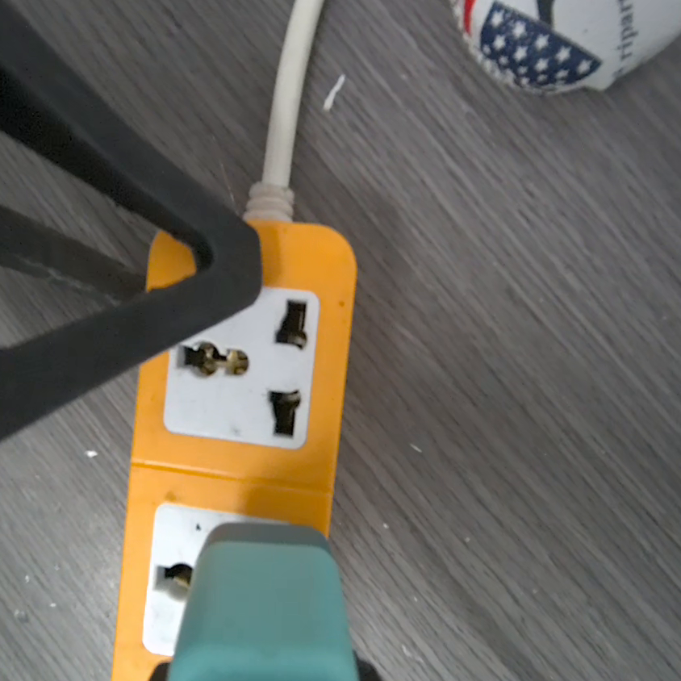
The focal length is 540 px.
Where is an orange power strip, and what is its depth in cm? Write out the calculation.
Pixel: (239, 478)
Edge pixels: (129, 480), (333, 501)
Span in pixels = sqrt((333 - 129)^2 + (501 - 480)^2) = 205 px
Real span: about 4.9 cm
Depth = focal length * real span / span in pixels = 540 * 4.9 / 205 = 12.9 cm
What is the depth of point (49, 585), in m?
0.167
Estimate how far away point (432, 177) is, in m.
0.148
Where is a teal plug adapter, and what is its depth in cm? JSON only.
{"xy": [255, 620], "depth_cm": 7.9}
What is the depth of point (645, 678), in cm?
14.3
